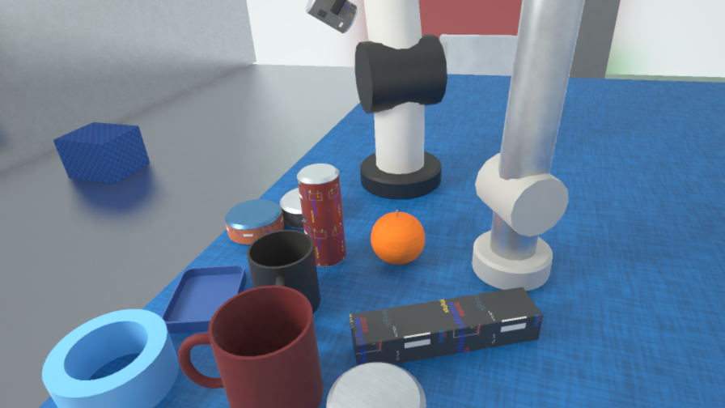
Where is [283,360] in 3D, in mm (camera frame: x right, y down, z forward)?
(-64, 128, 381)

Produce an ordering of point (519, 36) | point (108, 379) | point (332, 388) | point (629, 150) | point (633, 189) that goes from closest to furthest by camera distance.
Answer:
point (332, 388) → point (108, 379) → point (519, 36) → point (633, 189) → point (629, 150)

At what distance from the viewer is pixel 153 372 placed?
0.445m

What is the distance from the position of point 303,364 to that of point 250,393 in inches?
1.91

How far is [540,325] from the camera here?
49.0cm

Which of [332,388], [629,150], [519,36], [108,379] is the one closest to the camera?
[332,388]

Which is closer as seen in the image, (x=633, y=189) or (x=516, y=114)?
(x=516, y=114)

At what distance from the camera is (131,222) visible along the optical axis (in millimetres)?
2463

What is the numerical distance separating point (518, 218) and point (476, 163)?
1.251 feet

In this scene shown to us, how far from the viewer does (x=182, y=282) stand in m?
0.604

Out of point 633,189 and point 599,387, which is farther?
point 633,189

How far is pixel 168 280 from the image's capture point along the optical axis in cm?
201.5

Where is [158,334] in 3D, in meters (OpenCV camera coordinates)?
(-0.206, 0.132, 0.472)

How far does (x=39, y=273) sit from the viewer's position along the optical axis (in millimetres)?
2113

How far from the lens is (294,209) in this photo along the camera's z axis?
2.304 ft

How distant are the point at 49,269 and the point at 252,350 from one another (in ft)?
6.957

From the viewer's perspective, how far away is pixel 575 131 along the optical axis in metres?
0.991

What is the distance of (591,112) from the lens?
1.082 m

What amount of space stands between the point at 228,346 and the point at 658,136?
3.033ft

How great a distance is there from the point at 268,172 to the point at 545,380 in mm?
2592

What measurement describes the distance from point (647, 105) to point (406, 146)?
2.317ft

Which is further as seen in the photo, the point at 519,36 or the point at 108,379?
the point at 519,36

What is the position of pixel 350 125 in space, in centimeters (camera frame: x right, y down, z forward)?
(-2.8, -18.3, 109.6)
